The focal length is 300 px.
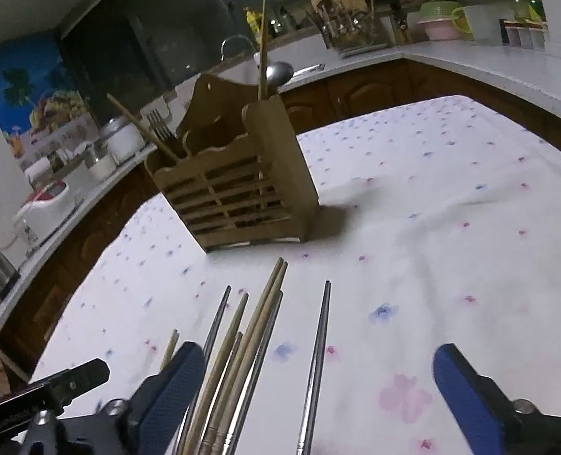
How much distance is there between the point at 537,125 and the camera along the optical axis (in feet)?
1.00

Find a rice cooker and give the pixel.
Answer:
(45, 209)

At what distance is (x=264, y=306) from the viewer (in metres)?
0.24

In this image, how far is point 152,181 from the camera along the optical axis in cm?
155.9

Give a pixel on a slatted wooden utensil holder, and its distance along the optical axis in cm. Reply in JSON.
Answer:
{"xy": [238, 190], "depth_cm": 27.6}

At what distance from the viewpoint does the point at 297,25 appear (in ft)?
4.94

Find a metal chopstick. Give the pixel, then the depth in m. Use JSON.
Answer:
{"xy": [315, 378], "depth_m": 0.165}

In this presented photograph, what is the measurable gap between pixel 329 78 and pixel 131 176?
3.587 feet

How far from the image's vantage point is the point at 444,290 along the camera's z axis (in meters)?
0.17

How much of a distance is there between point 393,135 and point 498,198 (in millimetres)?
228

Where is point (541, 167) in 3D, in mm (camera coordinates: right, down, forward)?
(259, -72, 212)

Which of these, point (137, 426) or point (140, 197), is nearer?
point (137, 426)

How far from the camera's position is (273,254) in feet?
0.96

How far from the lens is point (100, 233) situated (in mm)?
1177

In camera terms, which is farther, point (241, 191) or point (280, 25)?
point (280, 25)

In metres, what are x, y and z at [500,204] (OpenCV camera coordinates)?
(0.187, -0.026, 0.206)

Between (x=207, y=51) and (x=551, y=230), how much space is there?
6.972ft

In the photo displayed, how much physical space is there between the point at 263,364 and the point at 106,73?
258.2 centimetres

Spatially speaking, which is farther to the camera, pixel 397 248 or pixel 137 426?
pixel 397 248

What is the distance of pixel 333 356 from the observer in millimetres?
173
